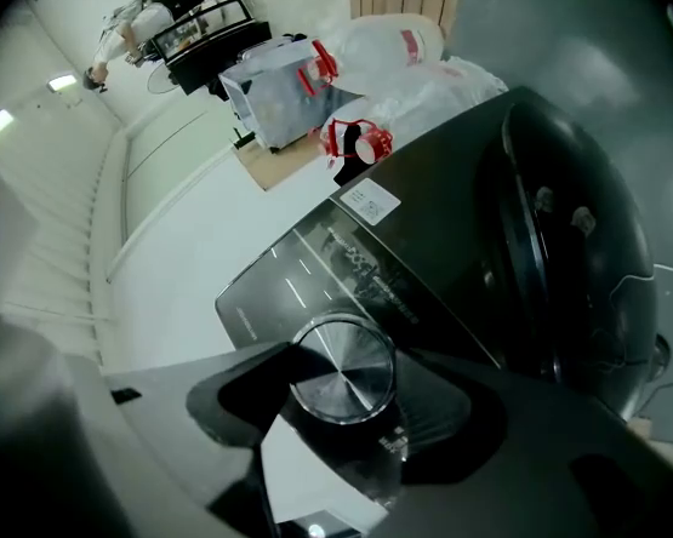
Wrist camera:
Any idea how far point 198,198 is from point 273,156? Report lengths in centimeters.
61.7
What's the distance to point 317,101 from the camera position? Report lengths in centimeters.
81.6
How much farther off is point 273,156 than point 347,360? Report lengths in centimeters.
99.0
Taking depth into account, what's the distance between point 317,101 and point 228,171? Report lengths in centimeters.
77.6
Distance from camera: which is greater, point 352,336 or point 228,171?
point 228,171
If I'm looking through this camera, how far away is point 198,198? Report lengths in centimeters.
109.4
